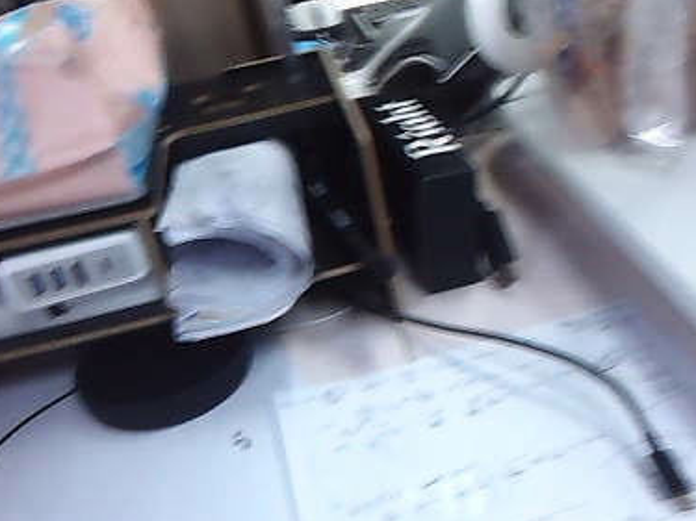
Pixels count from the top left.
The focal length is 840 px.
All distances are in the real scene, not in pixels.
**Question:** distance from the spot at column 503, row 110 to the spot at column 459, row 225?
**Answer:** 6 inches.

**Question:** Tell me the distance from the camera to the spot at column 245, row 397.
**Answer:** 19 inches.

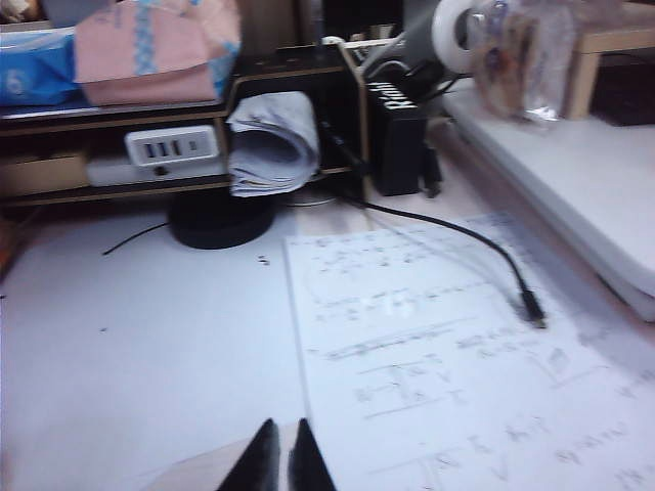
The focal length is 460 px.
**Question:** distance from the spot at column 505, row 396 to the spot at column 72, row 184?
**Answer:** 16 inches.

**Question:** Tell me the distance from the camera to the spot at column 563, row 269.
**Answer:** 14 inches.

